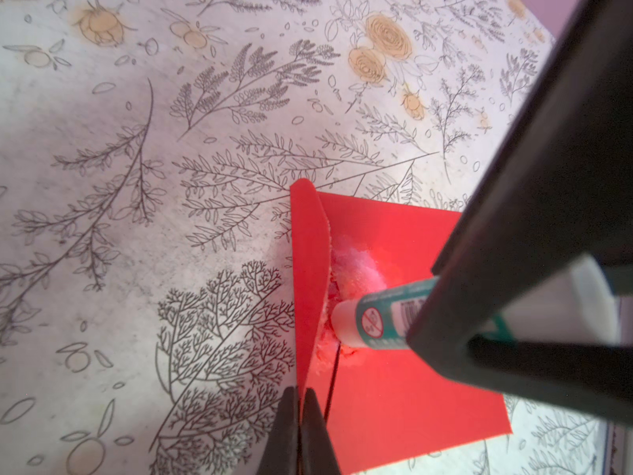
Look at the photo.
Seen from the camera, the glue stick seen at <382, 317> lies at a depth of 84mm.
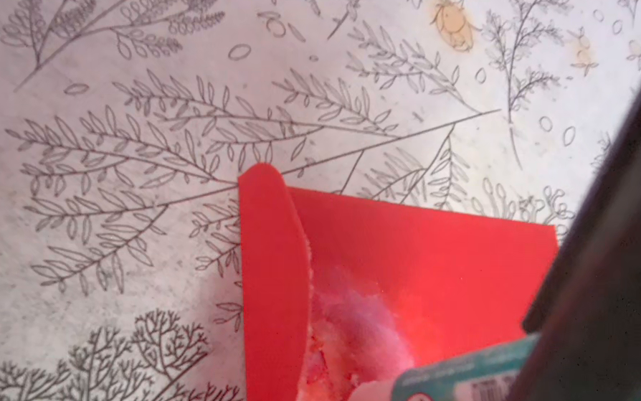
Seen from the camera, the point at <468, 75> lies at a depth of 184mm.
